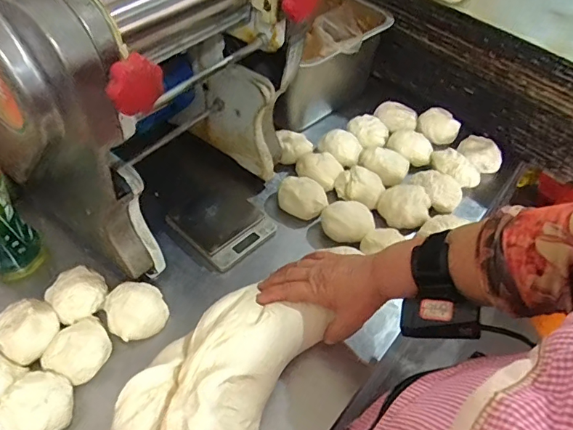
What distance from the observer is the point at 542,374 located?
0.793ft

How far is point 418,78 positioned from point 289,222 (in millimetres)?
400

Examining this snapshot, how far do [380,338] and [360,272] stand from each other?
0.408 feet

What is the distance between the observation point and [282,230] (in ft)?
2.144

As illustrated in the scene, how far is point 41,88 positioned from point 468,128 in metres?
0.697

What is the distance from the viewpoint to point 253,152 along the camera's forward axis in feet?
2.171

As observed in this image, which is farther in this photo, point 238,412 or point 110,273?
point 110,273

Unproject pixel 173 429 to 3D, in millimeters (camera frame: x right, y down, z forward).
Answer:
(-102, 195, 414)

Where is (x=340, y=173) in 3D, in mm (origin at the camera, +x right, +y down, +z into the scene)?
(82, -62, 694)

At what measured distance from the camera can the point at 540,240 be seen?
0.366 metres

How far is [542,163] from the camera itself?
2.526 ft

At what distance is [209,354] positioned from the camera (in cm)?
45.2

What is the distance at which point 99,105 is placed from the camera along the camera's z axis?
14.30 inches

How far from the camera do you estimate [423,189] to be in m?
0.677

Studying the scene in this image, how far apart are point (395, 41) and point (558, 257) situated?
59.6 centimetres

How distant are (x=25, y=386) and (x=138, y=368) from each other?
0.381 ft

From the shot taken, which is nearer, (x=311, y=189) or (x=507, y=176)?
(x=311, y=189)

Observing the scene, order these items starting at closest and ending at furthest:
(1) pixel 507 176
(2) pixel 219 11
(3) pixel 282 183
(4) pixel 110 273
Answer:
(2) pixel 219 11
(4) pixel 110 273
(3) pixel 282 183
(1) pixel 507 176

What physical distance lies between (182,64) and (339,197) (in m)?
0.296

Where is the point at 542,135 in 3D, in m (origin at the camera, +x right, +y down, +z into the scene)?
(0.417, -0.129, 0.742)

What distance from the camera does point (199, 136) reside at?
2.400ft

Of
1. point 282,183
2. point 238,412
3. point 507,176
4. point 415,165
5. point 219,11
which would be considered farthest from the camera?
point 507,176

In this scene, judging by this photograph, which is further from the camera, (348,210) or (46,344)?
(348,210)
